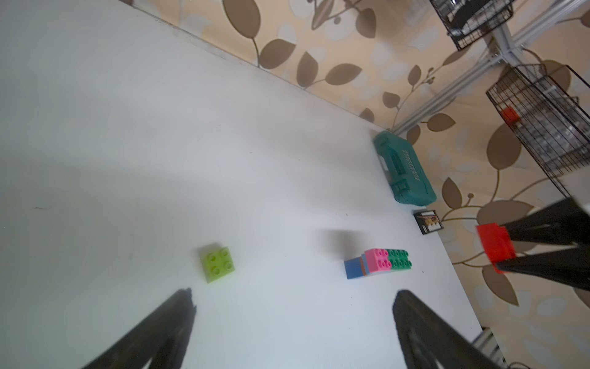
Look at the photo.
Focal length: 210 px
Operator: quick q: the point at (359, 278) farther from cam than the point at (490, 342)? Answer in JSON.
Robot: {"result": false}
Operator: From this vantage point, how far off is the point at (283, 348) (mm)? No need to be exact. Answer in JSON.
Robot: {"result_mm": 275}
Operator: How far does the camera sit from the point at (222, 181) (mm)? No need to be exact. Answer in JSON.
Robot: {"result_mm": 332}
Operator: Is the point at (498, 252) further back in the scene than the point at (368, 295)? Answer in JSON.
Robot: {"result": false}
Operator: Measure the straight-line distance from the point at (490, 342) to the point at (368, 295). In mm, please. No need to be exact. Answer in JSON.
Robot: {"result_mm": 503}
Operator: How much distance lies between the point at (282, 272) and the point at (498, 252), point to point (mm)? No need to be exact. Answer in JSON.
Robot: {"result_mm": 268}
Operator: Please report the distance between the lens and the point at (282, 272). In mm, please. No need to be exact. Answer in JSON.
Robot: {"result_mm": 321}
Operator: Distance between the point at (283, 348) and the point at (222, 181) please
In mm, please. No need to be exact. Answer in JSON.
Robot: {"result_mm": 240}
